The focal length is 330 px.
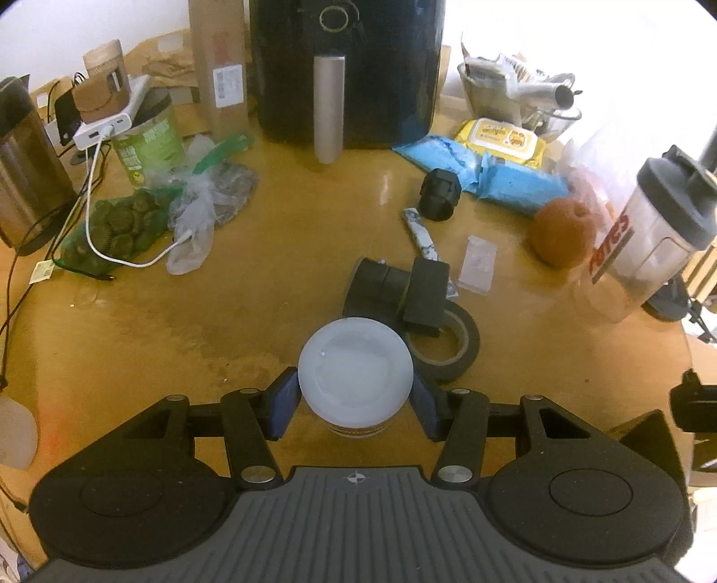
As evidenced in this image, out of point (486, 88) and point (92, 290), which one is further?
point (486, 88)

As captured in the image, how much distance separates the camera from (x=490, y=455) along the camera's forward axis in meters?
0.22

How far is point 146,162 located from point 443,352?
0.42m

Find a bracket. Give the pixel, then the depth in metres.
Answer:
[395, 287], 0.240 metres

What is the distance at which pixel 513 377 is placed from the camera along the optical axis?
260 mm

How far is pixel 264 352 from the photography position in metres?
0.27

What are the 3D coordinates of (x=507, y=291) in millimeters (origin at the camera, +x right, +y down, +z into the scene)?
(151, -9, 308)

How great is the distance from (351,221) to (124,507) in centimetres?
33.6

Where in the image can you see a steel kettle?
[27,180]

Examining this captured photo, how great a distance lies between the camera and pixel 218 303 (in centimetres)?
29.0

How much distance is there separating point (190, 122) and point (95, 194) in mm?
213

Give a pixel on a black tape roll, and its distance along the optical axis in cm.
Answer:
[448,343], 27.1 cm

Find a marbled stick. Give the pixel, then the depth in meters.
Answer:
[424, 233], 0.332 meters

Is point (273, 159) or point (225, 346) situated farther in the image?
point (273, 159)

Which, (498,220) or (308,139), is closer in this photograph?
(498,220)

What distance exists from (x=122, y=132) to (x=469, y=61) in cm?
46.3

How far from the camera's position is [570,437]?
0.223 ft

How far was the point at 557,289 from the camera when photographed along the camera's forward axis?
12.31 inches

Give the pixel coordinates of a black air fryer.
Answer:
[347, 67]

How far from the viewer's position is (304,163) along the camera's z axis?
0.41m

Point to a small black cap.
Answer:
(440, 195)

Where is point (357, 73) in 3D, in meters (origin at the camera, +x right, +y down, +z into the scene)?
(0.002, -0.266, 0.327)

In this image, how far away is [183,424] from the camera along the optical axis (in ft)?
0.26
